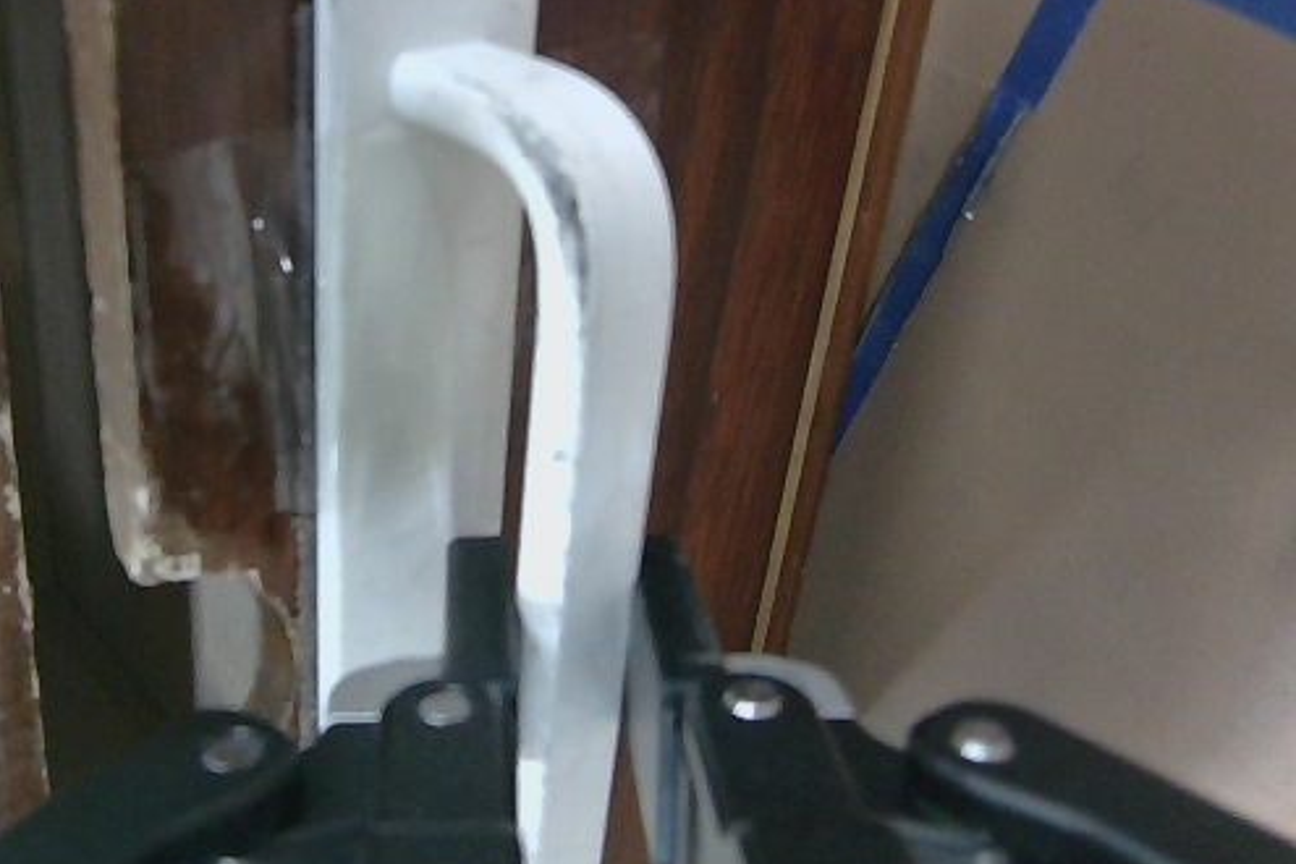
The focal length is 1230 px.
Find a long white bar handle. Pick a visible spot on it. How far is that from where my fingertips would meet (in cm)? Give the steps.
Where the fingertips would meet: at (567, 596), depth ~ 15.9 cm
Long white bar handle: at (454, 132), depth ~ 12.2 cm
Ahead = object depth - fingertip depth = 12.2 - 15.9 = -3.7 cm
Right of the fingertips ~ -1.4 cm
Down from the fingertips ~ -5.5 cm
Total distance = sqrt(ahead**2 + right**2 + down**2) = sqrt((-3.7)**2 + (-1.4)**2 + (-5.5)**2) = 6.8 cm
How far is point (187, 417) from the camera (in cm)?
13.1
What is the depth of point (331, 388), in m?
0.135
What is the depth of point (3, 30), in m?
0.140
